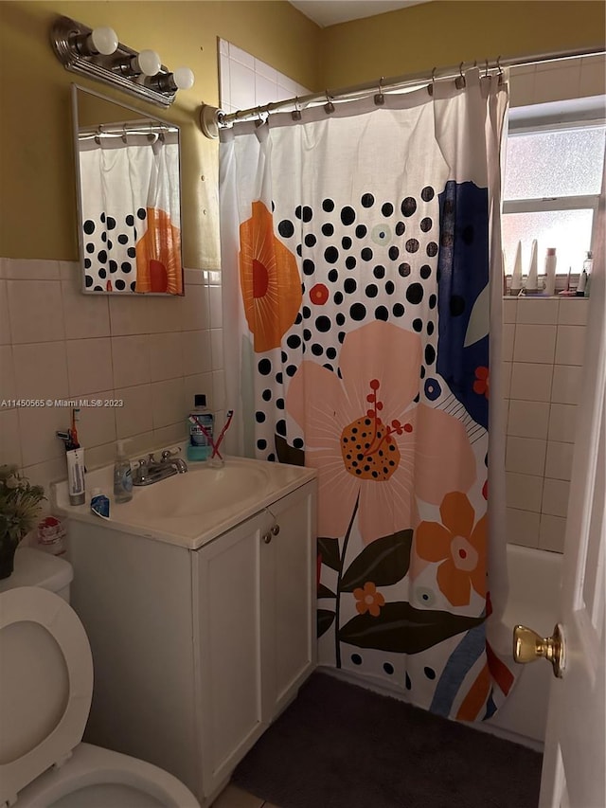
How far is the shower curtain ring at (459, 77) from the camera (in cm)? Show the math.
Edge pixels: (460, 63), (462, 89)
True size parallel to the image plane ≈ 7.8 cm
Size in pixels = sqrt((462 - 460)^2 + (89 - 63)^2) = 26 px
Focal length ≈ 580 px
Distance = focal length * true size / size in pixels = 580 * 7.8 / 26 = 174.0 cm
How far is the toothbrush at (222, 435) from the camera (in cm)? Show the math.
Edge pixels: (230, 410), (216, 460)
True size parallel to the image plane ≈ 19.2 cm
Size in pixels = sqrt((230 - 216)^2 + (460 - 410)^2) = 52 px
Distance = focal length * true size / size in pixels = 580 * 19.2 / 52 = 214.2 cm
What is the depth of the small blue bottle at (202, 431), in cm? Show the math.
Edge pixels: (201, 393), (200, 461)
True size parallel to the image plane ≈ 24.4 cm
Size in pixels = sqrt((201 - 200)^2 + (461 - 393)^2) = 68 px
Distance = focal length * true size / size in pixels = 580 * 24.4 / 68 = 208.1 cm
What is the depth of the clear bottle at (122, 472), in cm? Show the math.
Edge pixels: (122, 441), (121, 503)
True size parallel to the image plane ≈ 19.0 cm
Size in pixels = sqrt((122 - 121)^2 + (503 - 441)^2) = 62 px
Distance = focal length * true size / size in pixels = 580 * 19.0 / 62 = 177.7 cm
